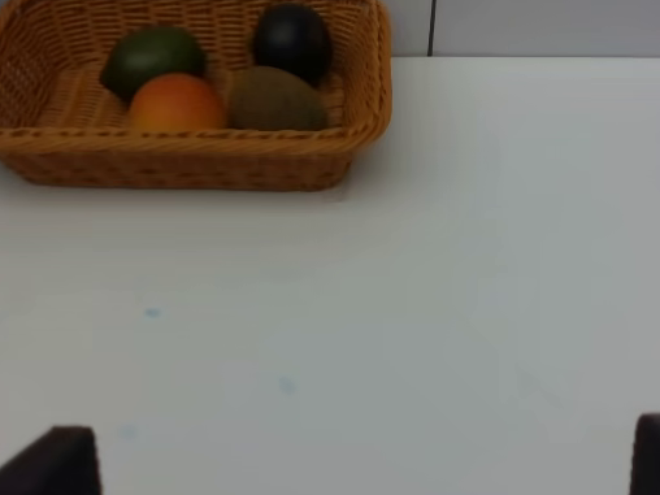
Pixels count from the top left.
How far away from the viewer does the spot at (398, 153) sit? 53.0 centimeters
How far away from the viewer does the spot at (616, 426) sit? 37.7 centimeters
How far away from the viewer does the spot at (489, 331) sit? 42.0 centimeters
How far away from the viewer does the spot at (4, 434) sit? 38.2 centimeters
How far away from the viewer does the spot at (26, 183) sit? 51.8 centimeters
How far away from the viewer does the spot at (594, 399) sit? 38.9 centimeters
